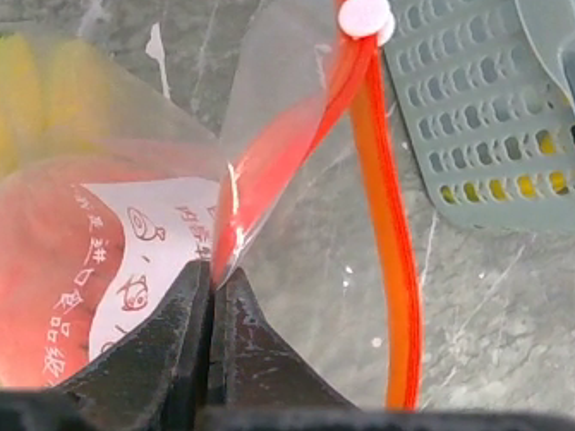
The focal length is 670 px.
[INFO] estimated 3D distance, pixel (193, 304) to pixel (472, 62): 0.30 m
[INFO] depth to pixel (193, 304): 0.12 m
[INFO] farther from viewpoint pixel (464, 256) vs pixel (129, 78): Pixel (464, 256)
[INFO] pixel (129, 78) distance from pixel (24, 42): 0.06 m
[INFO] estimated 3D distance, pixel (464, 256) to pixel (534, 28): 0.20 m
